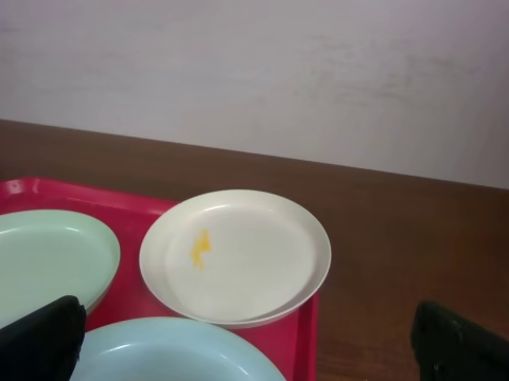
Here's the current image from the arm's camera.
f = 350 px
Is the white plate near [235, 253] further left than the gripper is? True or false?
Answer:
True.
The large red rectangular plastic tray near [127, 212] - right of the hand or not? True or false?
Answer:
False.
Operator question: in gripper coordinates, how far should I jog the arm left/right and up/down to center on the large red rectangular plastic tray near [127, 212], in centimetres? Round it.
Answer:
15 centimetres to the left; 13 centimetres down.
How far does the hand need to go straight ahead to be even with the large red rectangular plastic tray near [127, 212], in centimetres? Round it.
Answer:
31 centimetres.
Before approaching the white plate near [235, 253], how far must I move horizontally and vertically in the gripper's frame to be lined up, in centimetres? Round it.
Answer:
1 centimetre to the left; 14 centimetres down.
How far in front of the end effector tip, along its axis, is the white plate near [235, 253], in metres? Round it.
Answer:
0.23 metres.
